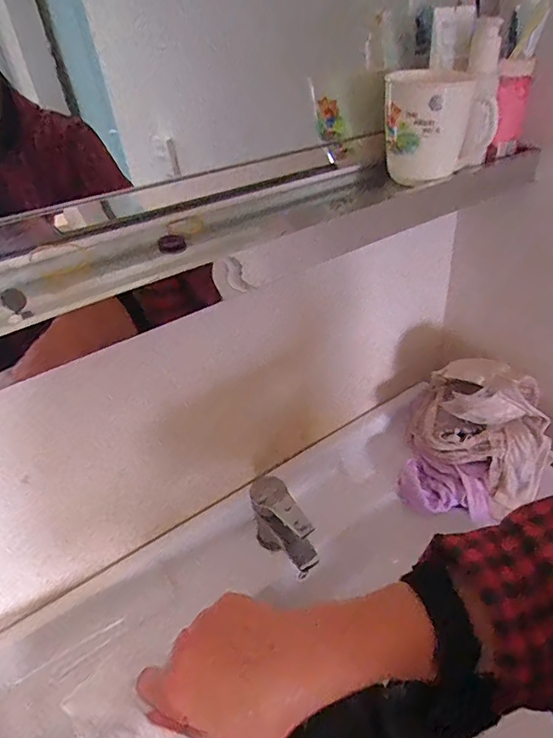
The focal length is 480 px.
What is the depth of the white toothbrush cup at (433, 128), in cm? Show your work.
Edges: (431, 69), (431, 183)
Actual size ≈ 11.7 cm
Size in pixels = 183 - 69 = 114 px
Distance from the camera = focal length * actual size / size in pixels = 480 * 11.7 / 114 = 49.3 cm
